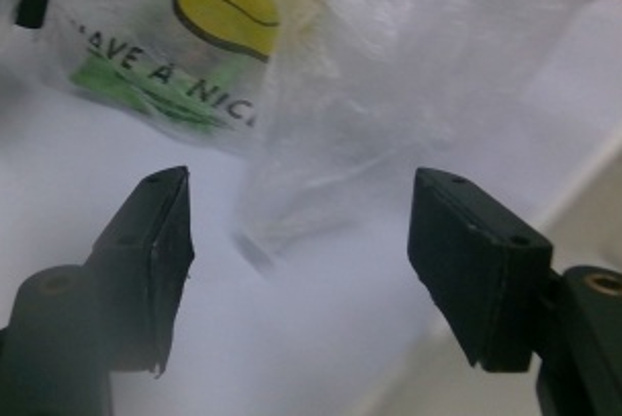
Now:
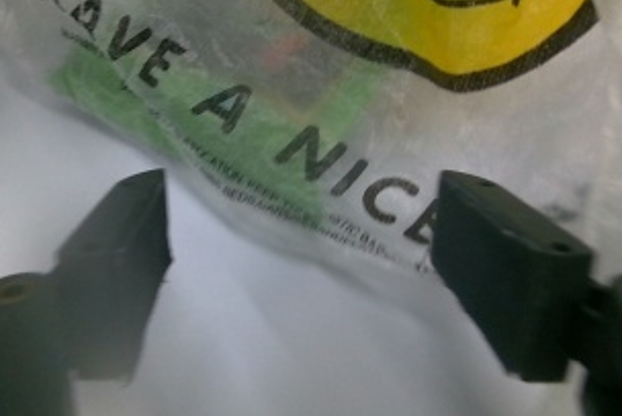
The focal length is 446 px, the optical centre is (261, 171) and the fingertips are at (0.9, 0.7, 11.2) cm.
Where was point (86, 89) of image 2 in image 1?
[94, 78]
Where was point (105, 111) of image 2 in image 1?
[103, 90]
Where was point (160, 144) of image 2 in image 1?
[135, 105]
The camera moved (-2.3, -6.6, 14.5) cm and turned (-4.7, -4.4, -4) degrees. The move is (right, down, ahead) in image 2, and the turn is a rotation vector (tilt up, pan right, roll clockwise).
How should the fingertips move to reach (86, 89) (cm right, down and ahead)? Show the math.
Same point in image 1: (94, 78)
Lens distortion: small
Without the rotation = (94, 78) rotated by (4.7, 4.4, 4) degrees = (137, 32)
Shift in y = 32 - 89 = -57 px
Pixels from centre = 32 - 171 = -139 px
Depth = (focal length * move down - pixels from centre * move ahead) / shift = (446 * (-6.6) - (-139) * 14.5) / (-57) = (-2943.6 - (-2015.5)) / (-57) = -928.1 / (-57) = 16.3 cm
Right of the camera = (x - centre x) * depth / focal length = (86 - 261) * 16.3 / 446 = -6.4 cm
Down from the camera = (y - centre y) * depth / focal length = (89 - 171) * 16.3 / 446 = -3.0 cm
Offset = (right, down, depth) - fingertips = (-6.4, -3.0, 16.3) - (0.9, 0.7, 11.2) = (-7.3, -3.7, 5.1) cm
Would closing now pinch that exact spot? no
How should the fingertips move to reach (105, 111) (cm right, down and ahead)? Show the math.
Same point in image 1: (103, 90)
Lens distortion: small
Without the rotation = (103, 90) rotated by (4.7, 4.4, 4) degrees = (145, 44)
Shift in y = 44 - 111 = -67 px
Pixels from centre = 44 - 171 = -127 px
Depth = (focal length * move down - pixels from centre * move ahead) / shift = (446 * (-6.6) - (-127) * 14.5) / (-67) = (-2943.6 - (-1841.5)) / (-67) = -1102.1 / (-67) = 16.4 cm
Right of the camera = (x - centre x) * depth / focal length = (105 - 261) * 16.4 / 446 = -5.7 cm
Down from the camera = (y - centre y) * depth / focal length = (111 - 171) * 16.4 / 446 = -2.2 cm
Offset = (right, down, depth) - fingertips = (-5.7, -2.2, 16.4) - (0.9, 0.7, 11.2) = (-6.6, -2.9, 5.2) cm
Would closing now pinch that exact spot? no
